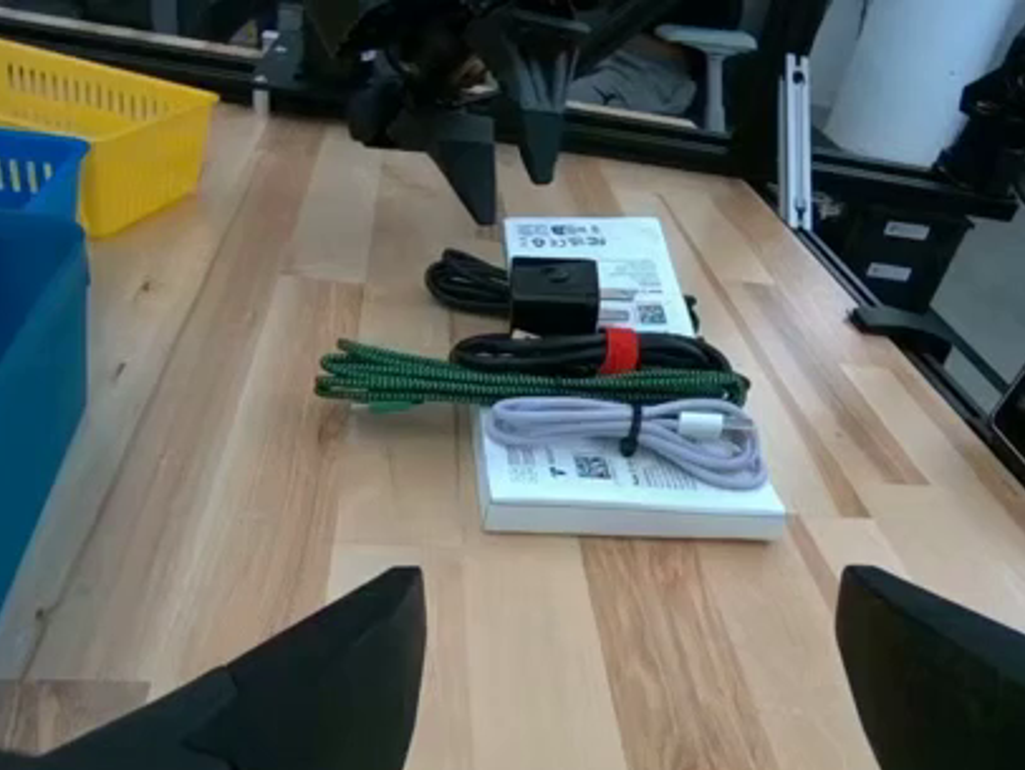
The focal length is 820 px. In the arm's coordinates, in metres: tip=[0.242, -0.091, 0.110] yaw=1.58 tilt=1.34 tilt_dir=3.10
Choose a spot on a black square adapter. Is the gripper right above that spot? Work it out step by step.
Black square adapter: at (559, 278)
Spot straight below the gripper: below the picture
Offset right in the picture ≈ 0.000 m
Offset up in the picture ≈ 0.292 m
Picture right, in the arm's axes = (cos(yaw), sin(yaw)) = (cos(1.58), sin(1.58)) = (-0.009, 1.000)
Picture up, in the arm's axes = (-sin(yaw), cos(yaw)) = (-1.000, -0.009)
Move = offset right · picture right + offset up · picture up = 0.000 · (-0.009, 1.000) + 0.292 · (-1.000, -0.009) = (-0.292, -0.003) m
New position = tip + move = (0.242, -0.091) + (-0.292, -0.003) = (-0.050, -0.094) m
Distance to move = √((-0.292)² + (-0.003)²) = 0.292 m
Lined up (within 0.02 m)? 0.292 ≥ 0.02, so no
